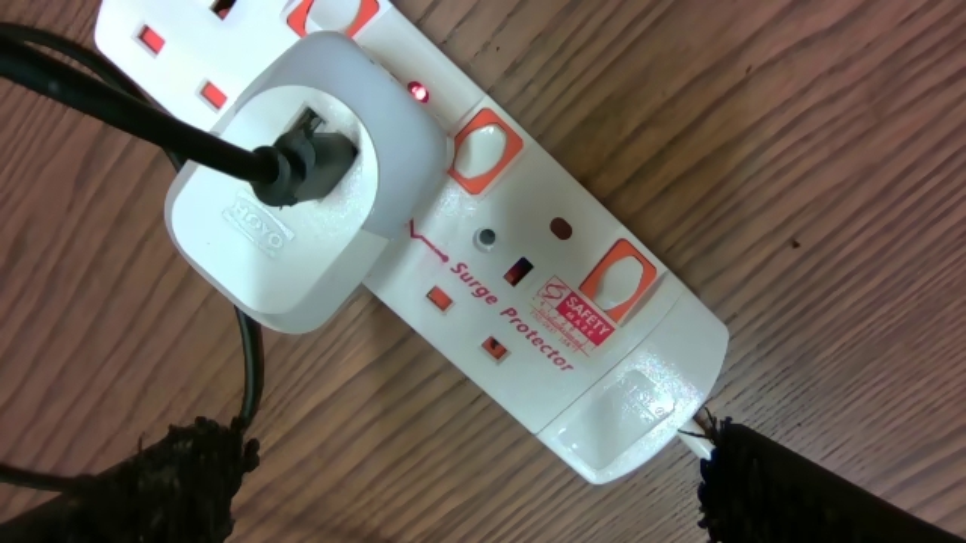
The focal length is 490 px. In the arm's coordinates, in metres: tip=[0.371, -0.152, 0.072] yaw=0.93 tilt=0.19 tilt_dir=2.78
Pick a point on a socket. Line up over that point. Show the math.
Socket: at (527, 302)
Spot straight below the gripper: (489, 345)
Offset right in the image ≈ 0.011 m
Offset up in the image ≈ 0.014 m
Image right, in the arm's axes = (cos(yaw), sin(yaw)) = (cos(0.93), sin(0.93)) = (0.598, 0.802)
Image up, in the arm's axes = (-sin(yaw), cos(yaw)) = (-0.802, 0.598)
Move = offset right × image right + offset up × image up = 0.011 × (0.598, 0.802) + 0.014 × (-0.802, 0.598) = (-0.005, 0.017) m
New position = tip + move = (0.371, -0.152) + (-0.005, 0.017) = (0.366, -0.135) m
Length of the move = √((-0.005)² + 0.017²) = 0.018 m
Already lined up (within 0.02 m)? 0.018 < 0.02, so yes
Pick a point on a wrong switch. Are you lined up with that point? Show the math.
Wrong switch: at (483, 151)
Spot straight below the gripper: (489, 345)
Offset right in the image ≈ -0.002 m
Offset up in the image ≈ 0.056 m
Image right, in the arm's axes = (cos(yaw), sin(yaw)) = (cos(0.93), sin(0.93)) = (0.598, 0.802)
Image up, in the arm's axes = (-sin(yaw), cos(yaw)) = (-0.802, 0.598)
Move = offset right × image right + offset up × image up = -0.002 × (0.598, 0.802) + 0.056 × (-0.802, 0.598) = (-0.046, 0.032) m
New position = tip + move = (0.371, -0.152) + (-0.046, 0.032) = (0.325, -0.120) m
Length of the move = √((-0.046)² + 0.032²) = 0.056 m
Lined up (within 0.02 m)? 0.056 ≥ 0.02, so no
